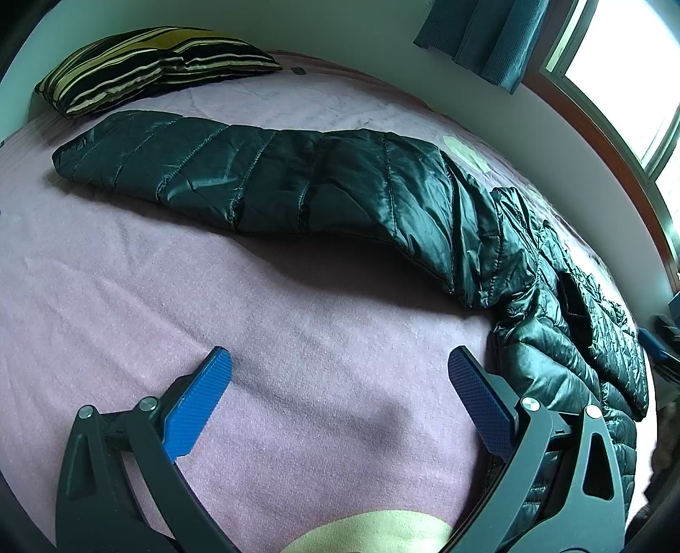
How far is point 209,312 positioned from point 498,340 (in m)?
0.186

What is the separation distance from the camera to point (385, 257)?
0.570 ft

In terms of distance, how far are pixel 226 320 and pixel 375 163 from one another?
0.132m

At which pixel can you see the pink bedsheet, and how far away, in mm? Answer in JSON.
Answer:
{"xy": [264, 340], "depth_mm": 117}

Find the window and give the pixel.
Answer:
(616, 64)

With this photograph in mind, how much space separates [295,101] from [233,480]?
40.3 centimetres

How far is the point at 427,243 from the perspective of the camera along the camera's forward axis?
0.142 metres

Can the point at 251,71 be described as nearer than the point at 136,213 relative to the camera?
No

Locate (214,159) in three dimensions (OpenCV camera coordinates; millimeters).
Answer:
(-90, -86, 165)

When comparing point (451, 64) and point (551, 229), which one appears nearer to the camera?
point (551, 229)

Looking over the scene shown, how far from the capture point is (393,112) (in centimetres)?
40.4

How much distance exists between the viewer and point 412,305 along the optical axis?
0.521 ft

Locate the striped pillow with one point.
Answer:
(153, 64)

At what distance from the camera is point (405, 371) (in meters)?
0.131

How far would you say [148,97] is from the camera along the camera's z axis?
0.234 m

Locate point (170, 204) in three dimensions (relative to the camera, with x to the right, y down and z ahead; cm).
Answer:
(-10.3, -4.4, 13.4)

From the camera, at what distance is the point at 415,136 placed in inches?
14.18

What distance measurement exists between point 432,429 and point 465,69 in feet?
2.500

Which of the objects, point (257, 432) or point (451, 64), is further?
point (451, 64)

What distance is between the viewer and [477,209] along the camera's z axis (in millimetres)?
180
